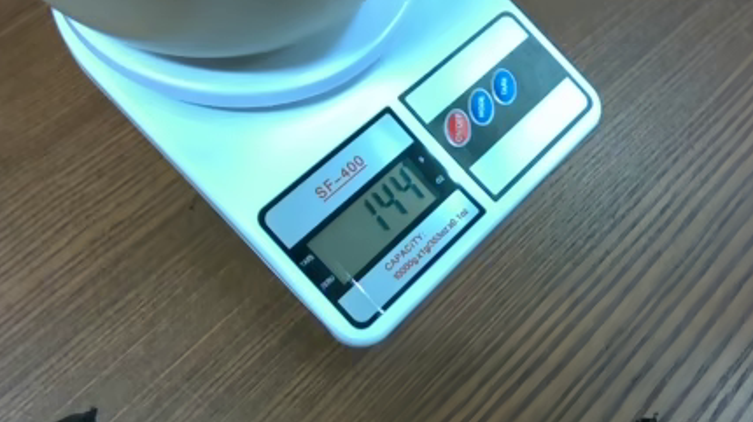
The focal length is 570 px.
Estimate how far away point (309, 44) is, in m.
0.20
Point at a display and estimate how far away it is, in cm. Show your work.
Location: (382, 212)
Opposite edges: (326, 264), (421, 175)
Apparent span = √((421 − 326)² + (264 − 175)²) = 130 px
Real span ≈ 5.0 cm
Distance from the camera = focal length × real span / apparent span = 570 × 5.0 / 130 = 21.9 cm
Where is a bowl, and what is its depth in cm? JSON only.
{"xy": [191, 7], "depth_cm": 14.5}
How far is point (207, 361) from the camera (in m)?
0.20
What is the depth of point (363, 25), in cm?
21.2
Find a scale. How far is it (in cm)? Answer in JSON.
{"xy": [366, 140], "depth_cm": 21.4}
